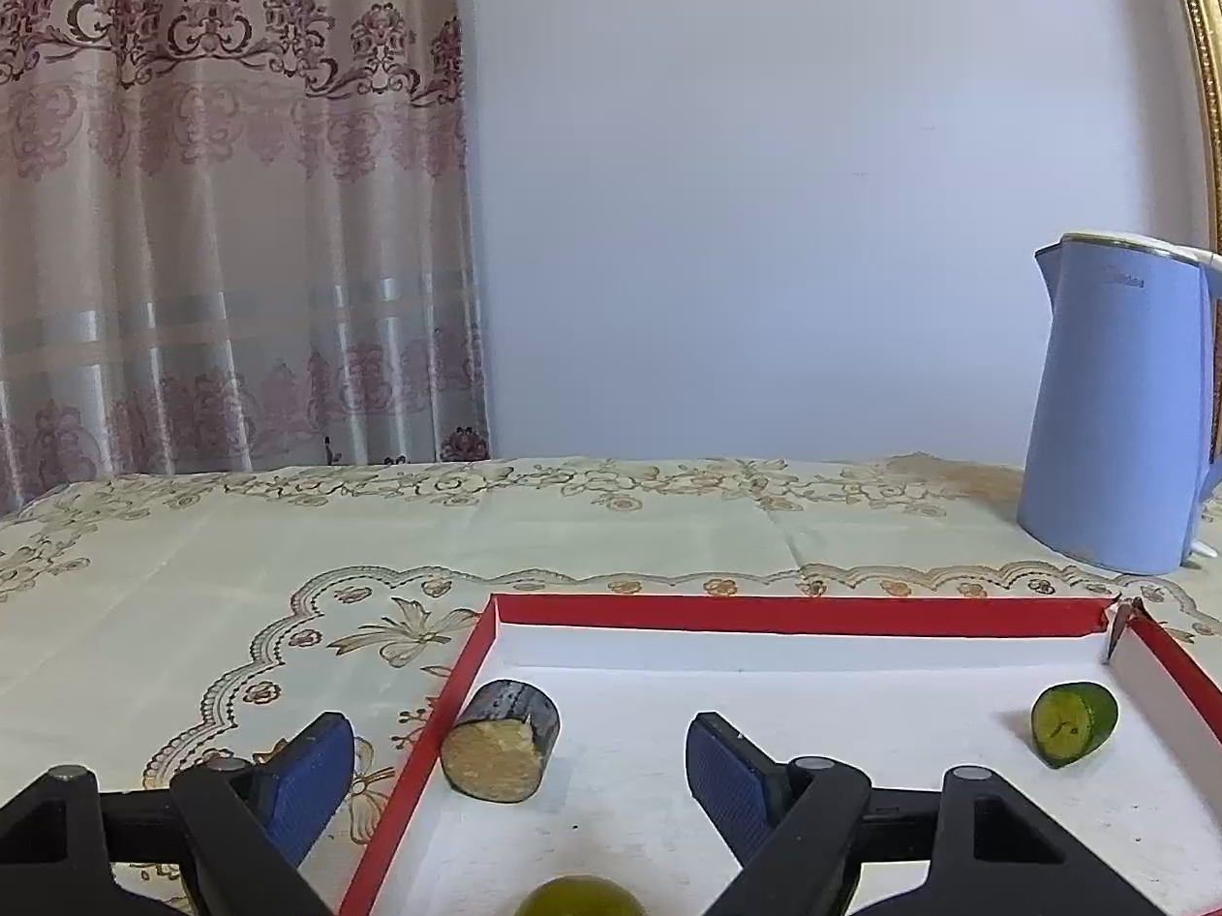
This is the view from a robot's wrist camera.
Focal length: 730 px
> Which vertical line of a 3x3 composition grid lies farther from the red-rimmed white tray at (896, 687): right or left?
left
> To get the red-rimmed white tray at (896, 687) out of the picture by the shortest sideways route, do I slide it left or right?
right
